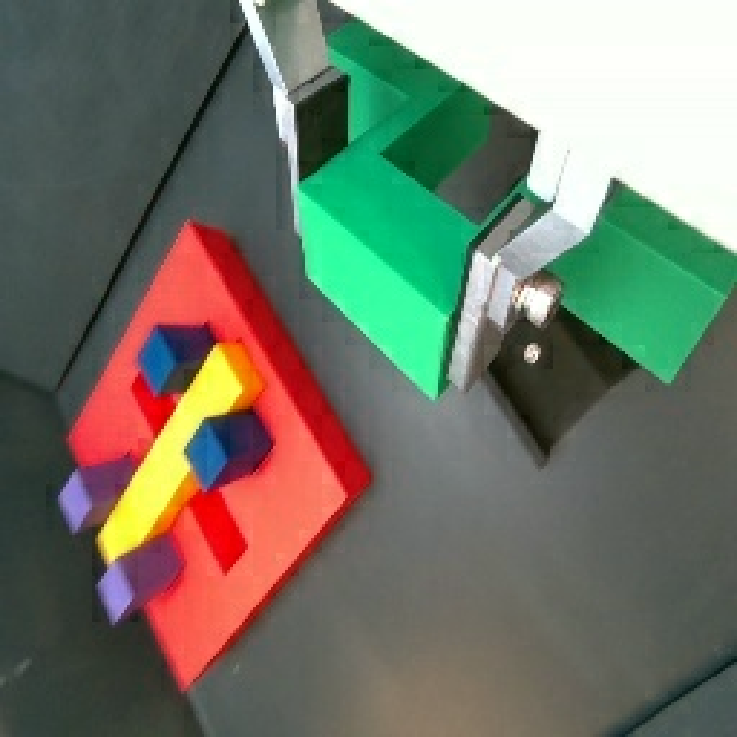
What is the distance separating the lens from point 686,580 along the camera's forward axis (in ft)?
0.99

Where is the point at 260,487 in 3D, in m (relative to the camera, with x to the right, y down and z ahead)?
(-0.082, 0.072, 0.374)

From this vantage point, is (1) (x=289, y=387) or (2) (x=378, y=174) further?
(1) (x=289, y=387)

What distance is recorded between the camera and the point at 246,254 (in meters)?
0.44

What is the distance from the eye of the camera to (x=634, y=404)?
0.31 meters

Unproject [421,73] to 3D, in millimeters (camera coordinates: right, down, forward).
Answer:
(26, -95, 191)

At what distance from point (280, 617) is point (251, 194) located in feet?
1.01

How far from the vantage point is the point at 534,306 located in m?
0.11

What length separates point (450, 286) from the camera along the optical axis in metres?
0.13

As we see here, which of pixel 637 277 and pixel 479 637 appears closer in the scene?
pixel 637 277

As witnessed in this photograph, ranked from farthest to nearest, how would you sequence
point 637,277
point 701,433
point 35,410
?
point 35,410 → point 701,433 → point 637,277

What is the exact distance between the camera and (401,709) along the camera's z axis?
1.270 feet

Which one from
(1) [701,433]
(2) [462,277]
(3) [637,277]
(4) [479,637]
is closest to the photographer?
(2) [462,277]

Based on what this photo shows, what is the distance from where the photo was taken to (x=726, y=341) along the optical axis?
290mm

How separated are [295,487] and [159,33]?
33.4 cm

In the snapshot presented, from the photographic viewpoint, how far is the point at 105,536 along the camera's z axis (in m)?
0.41

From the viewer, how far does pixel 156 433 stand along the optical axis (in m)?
0.42

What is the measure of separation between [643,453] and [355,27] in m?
0.28

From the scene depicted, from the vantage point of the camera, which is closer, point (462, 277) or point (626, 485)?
point (462, 277)

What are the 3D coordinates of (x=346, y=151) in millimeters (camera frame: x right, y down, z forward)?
(-5, -60, 164)

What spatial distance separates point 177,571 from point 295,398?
169 mm

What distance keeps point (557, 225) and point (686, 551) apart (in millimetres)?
291

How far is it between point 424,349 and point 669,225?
85 mm
